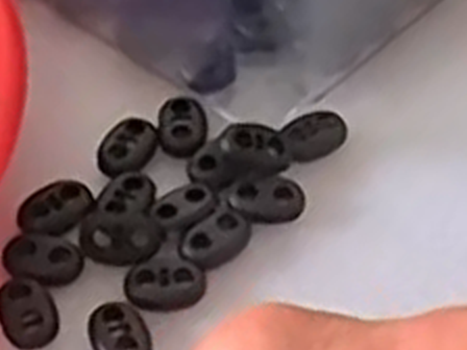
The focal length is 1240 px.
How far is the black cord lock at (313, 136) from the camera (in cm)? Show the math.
Endpoints: (287, 148), (345, 122)
Actual span ≈ 1.9 cm
Span in pixels = √((345 - 287)² + (148 - 122)²) = 64 px
Depth = focal length · actual span / span in pixels = 1240 · 1.9 / 64 = 36.8 cm
